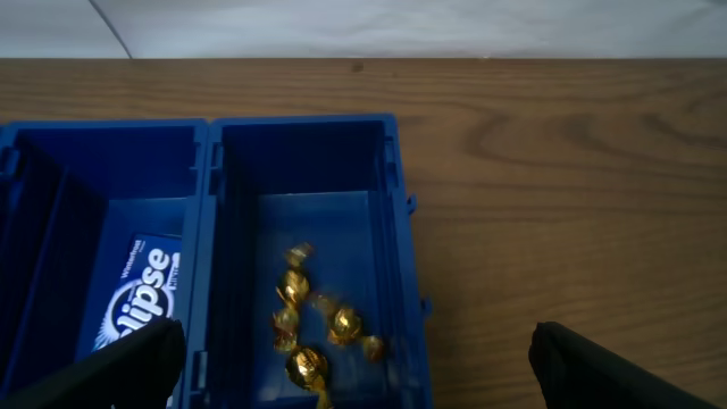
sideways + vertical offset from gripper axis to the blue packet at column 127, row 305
Left by 117 millimetres, down by 55 millimetres
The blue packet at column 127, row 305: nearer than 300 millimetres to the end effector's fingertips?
Yes
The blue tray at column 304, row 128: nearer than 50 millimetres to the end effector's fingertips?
No
